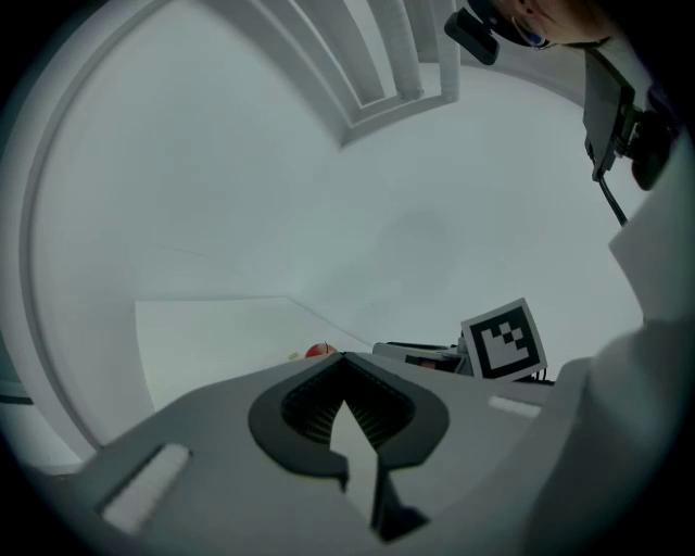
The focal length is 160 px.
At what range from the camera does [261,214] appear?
518 mm

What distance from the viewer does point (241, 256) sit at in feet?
1.678

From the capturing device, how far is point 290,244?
698 millimetres

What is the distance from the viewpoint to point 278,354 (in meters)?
0.362

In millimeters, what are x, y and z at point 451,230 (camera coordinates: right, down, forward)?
(369, -164, 518)

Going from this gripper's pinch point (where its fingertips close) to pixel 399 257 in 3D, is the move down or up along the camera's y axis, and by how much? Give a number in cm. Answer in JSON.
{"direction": "up", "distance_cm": 12.3}

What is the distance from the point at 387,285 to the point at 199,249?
0.625m

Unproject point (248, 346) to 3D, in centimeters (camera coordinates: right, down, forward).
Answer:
(-23.8, 16.9, 34.0)

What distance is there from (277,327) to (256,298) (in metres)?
0.222

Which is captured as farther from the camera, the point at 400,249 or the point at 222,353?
the point at 400,249

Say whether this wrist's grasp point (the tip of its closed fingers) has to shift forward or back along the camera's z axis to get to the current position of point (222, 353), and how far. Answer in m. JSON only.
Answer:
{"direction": "forward", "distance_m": 0.170}

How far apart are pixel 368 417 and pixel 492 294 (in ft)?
1.982

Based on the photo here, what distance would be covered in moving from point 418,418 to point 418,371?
0.124 feet

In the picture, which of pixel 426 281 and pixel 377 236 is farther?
pixel 377 236

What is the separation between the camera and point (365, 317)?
24.50 inches

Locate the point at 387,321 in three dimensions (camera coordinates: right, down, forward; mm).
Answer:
(147, 169, 588)

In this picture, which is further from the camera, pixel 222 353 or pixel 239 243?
pixel 239 243

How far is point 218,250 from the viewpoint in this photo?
1.412ft

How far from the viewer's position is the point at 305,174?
0.611m

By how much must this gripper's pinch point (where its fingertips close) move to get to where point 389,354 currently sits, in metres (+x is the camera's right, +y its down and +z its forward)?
(0.041, 0.038, 0.068)

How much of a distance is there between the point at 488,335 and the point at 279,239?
0.687 m

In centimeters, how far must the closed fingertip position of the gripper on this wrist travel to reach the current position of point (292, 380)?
5.2

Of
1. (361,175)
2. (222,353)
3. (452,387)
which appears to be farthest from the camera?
(361,175)

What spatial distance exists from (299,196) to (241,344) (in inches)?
23.01

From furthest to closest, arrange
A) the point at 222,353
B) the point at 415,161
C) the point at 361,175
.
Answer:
the point at 361,175
the point at 415,161
the point at 222,353

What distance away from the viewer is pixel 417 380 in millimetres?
70

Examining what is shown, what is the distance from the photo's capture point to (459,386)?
0.198 feet
